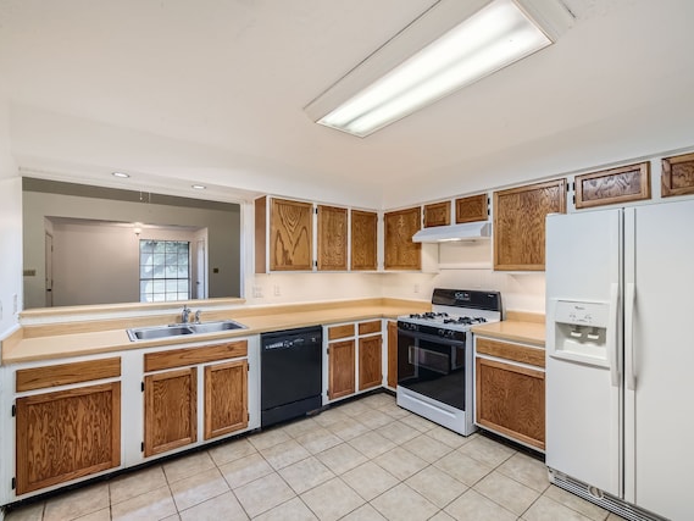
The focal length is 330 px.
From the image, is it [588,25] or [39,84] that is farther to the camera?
[39,84]

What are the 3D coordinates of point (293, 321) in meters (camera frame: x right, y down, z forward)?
(-0.51, 0.57, 3.11)

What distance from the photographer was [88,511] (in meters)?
1.90

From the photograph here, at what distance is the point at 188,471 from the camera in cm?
228

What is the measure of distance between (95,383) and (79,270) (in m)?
3.43

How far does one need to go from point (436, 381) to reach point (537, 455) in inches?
34.4

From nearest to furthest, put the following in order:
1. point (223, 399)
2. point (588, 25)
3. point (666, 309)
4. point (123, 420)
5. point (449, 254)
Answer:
1. point (588, 25)
2. point (666, 309)
3. point (123, 420)
4. point (223, 399)
5. point (449, 254)

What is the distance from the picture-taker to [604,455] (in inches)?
76.8

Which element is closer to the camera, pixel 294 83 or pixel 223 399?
pixel 294 83

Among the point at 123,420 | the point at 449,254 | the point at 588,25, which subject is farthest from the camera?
the point at 449,254

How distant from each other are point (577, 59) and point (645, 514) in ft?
8.04

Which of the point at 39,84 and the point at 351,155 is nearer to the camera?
the point at 39,84

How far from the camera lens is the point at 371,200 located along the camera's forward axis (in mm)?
4015

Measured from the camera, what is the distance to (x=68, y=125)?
2231 mm

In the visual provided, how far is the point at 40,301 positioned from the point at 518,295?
447 cm

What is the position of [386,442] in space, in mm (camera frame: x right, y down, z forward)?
(313, 1468, 2677)

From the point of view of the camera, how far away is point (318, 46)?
1.55 m

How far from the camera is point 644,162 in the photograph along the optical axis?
7.18 feet

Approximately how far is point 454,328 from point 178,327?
7.77 ft

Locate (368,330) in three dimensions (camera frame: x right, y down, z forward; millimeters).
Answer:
(230, 738, 3518)

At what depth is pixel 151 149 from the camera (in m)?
2.52

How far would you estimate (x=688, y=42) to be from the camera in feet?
5.06
